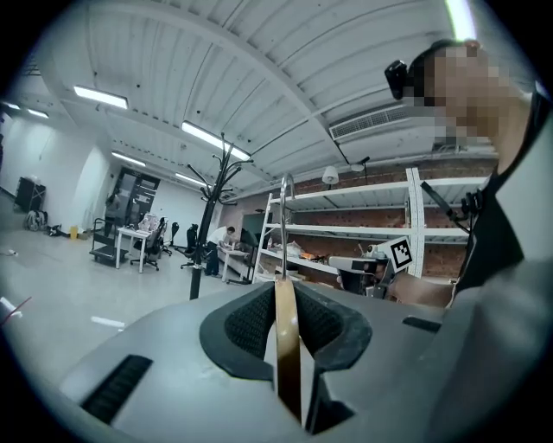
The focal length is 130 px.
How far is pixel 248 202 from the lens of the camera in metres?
4.21

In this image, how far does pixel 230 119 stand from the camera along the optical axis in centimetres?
171.4

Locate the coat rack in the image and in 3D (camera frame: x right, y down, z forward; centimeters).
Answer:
(204,228), at (-39.8, 4.7, 65.3)

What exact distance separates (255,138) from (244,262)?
2.50m

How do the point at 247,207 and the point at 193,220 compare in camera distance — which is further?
the point at 193,220

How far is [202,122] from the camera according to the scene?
1.76 metres

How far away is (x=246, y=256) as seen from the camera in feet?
10.26

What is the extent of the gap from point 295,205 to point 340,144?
1.17 metres

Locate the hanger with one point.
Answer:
(287, 345)

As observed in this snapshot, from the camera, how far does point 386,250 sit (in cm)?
24.1

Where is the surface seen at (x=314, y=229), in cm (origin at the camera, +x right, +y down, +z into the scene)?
(42.5, 11.0, 147.0)

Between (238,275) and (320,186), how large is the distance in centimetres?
310.2

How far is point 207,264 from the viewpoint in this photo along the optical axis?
2879 mm

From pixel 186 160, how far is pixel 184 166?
1.670 ft

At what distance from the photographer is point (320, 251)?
199.9 centimetres

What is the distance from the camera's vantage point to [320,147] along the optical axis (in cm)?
204.1

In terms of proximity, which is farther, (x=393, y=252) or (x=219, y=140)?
(x=219, y=140)

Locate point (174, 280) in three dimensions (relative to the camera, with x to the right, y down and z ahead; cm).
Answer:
(-202.9, 118.6, 202.6)

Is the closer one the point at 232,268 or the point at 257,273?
the point at 257,273
